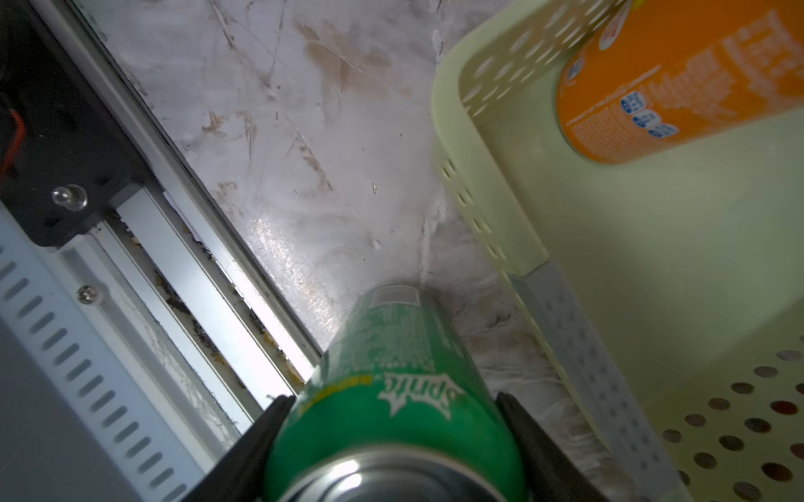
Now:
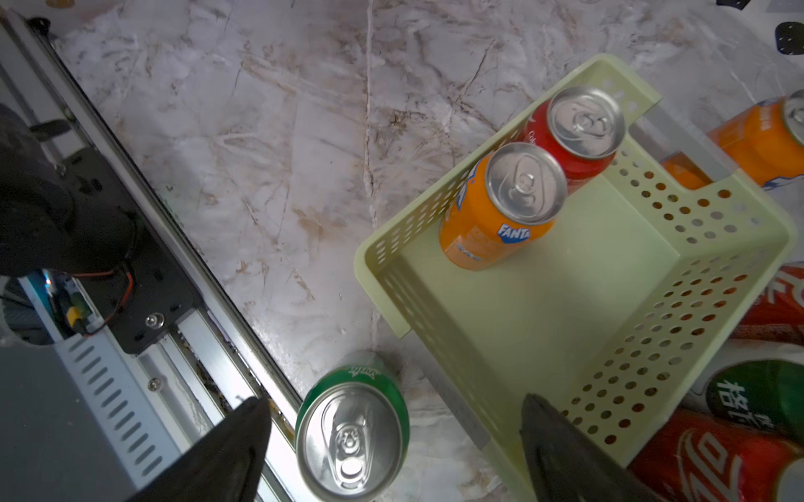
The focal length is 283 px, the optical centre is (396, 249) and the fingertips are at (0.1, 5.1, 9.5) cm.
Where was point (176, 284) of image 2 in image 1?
[102, 140]
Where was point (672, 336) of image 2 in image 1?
out of view
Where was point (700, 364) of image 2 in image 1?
out of view
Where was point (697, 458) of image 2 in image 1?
out of view
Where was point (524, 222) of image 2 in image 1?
out of view
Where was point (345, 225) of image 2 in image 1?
[387, 63]
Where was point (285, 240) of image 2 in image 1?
[283, 81]
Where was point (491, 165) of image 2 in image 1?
out of view
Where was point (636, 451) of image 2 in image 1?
out of view
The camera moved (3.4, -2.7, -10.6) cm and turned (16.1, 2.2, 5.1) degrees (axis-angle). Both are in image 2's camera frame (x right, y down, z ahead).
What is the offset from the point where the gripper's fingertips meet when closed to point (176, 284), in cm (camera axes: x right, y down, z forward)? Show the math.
In image 1: (102, 140)
Lens distortion: small
Without the rotation = (102, 140) rotated by (-16.1, -2.2, -5.1) degrees = (90, 248)
Parallax in x = 90 - 176 = -86 px
Pixels from centre = 90 - 396 = -306 px
Depth = (focal length * move right - pixels from centre * move ahead) / parallax = (283 * 3.4 - (-306) * (-10.6)) / (-86) = (962.2 - 3243.6) / (-86) = -2281.4 / (-86) = 26.5 cm
Right of the camera ~ -20.6 cm
Down from the camera ~ 3.0 cm
From the fingertips = (right, down, depth) - fingertips = (-20.6, 3.0, 26.5) - (0.1, 5.1, 9.5) = (-20.7, -2.1, 17.0) cm
Would the fingertips close on that exact spot? no
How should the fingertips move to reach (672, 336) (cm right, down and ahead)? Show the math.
In image 1: out of view, so can't triangulate
Depth by eye ~ 22.3 cm
Right of the camera ~ 21.9 cm
Down from the camera ~ 6.4 cm
From the fingertips = (right, down, depth) - fingertips = (21.9, 6.4, 22.3) - (0.1, 5.1, 9.5) = (21.8, 1.3, 12.8) cm
Would the fingertips close on that exact spot? no
